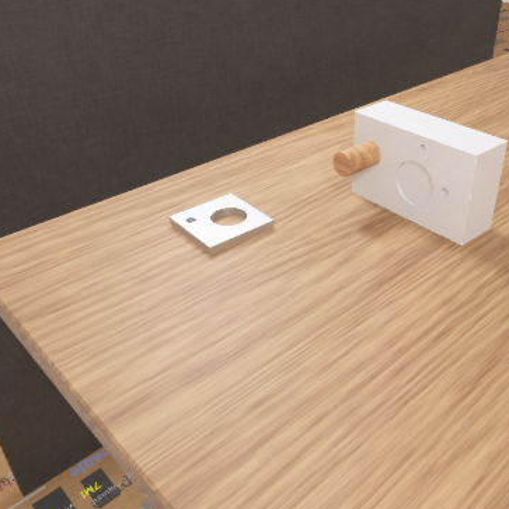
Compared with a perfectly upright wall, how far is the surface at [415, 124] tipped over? 89 degrees
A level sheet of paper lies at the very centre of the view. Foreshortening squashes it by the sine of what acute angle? 34 degrees
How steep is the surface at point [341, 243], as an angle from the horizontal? 0 degrees
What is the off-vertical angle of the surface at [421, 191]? 0 degrees
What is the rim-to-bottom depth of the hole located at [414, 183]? 0.4cm
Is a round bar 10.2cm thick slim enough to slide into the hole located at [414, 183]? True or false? false
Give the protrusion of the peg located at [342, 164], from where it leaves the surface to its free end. 4.2cm
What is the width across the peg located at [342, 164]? 2.6cm
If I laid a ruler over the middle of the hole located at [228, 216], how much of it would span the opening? 3.7cm
